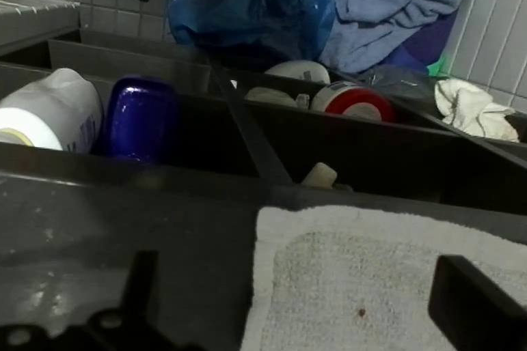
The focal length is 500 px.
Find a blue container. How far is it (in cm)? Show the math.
Location: (145, 104)
Opposite edges: (107, 110), (175, 129)
Size in pixels = sqrt((175 - 107)**2 + (129 - 110)**2) = 71 px
Physical size ~ 7.0 cm
Depth = focal length * physical size / size in pixels = 500 * 7.0 / 71 = 49.3 cm
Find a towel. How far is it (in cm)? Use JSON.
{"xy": [469, 111], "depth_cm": 74.4}
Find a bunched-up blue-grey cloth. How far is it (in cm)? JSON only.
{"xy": [391, 2], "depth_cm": 98.0}
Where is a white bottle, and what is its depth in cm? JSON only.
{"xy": [48, 116], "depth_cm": 34.9}
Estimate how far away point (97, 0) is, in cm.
103.3
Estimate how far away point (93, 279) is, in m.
0.243
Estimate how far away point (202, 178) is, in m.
0.255
